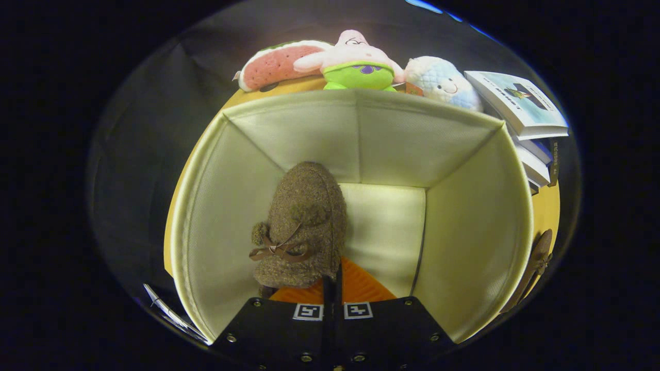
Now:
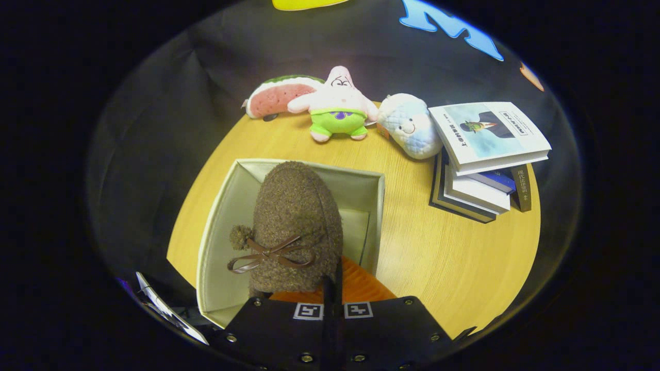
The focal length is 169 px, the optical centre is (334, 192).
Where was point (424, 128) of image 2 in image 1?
[467, 89]
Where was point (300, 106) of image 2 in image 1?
[311, 63]
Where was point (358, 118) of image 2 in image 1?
[387, 74]
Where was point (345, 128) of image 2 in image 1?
[372, 84]
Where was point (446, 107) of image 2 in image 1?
[481, 72]
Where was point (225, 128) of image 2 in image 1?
[216, 113]
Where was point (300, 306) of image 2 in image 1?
on the gripper
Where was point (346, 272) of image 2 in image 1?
on the gripper
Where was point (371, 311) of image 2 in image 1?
on the gripper
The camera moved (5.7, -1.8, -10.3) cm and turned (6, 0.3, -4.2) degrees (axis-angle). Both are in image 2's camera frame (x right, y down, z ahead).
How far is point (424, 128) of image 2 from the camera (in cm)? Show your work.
Match in image 1: (467, 89)
Lens distortion: too large to triangulate
Depth ≈ 28.5 cm
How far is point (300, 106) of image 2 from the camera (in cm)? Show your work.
Match in image 1: (311, 63)
Lens distortion: too large to triangulate
Depth ≈ 36.0 cm
